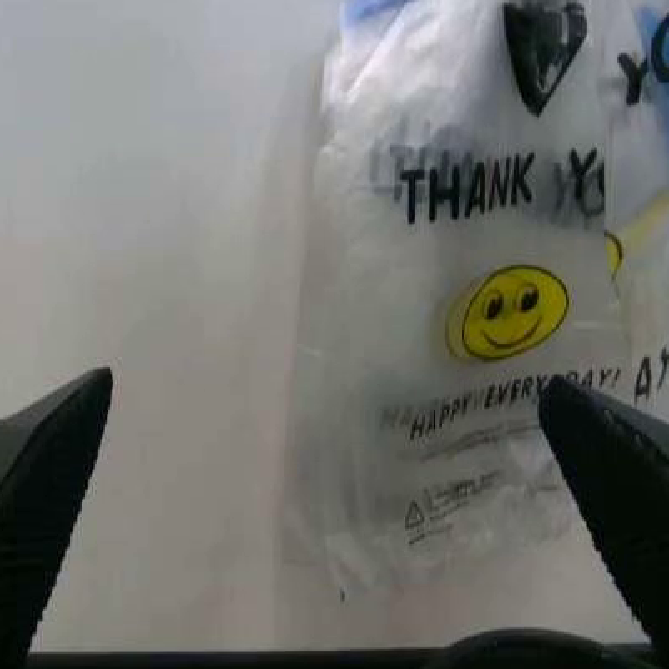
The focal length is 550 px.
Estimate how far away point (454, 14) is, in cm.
38.3
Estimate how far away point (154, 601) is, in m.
0.556
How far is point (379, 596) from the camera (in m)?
0.590
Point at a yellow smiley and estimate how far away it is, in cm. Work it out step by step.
Pixel: (519, 304)
Edges: (487, 278), (524, 351)
Size in pixels = √((524 − 487)² + (351 − 278)²) = 82 px
Actual size ≈ 6.9 cm
Distance from the camera = focal length × actual size / size in pixels = 550 × 6.9 / 82 = 46.3 cm
